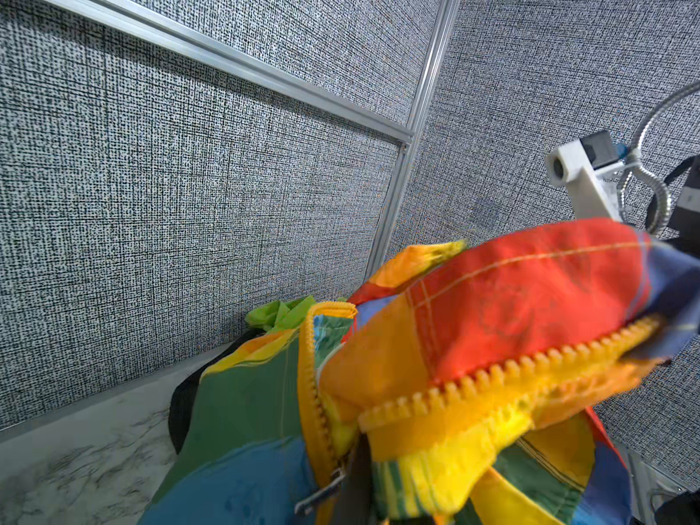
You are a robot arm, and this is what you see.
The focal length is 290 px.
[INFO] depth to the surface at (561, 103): 61.3 centimeters
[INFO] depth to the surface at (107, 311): 48.1 centimeters
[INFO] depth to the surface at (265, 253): 66.3 centimeters
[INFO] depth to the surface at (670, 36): 49.7 centimeters
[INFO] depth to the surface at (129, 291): 49.3 centimeters
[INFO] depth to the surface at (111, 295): 47.7 centimeters
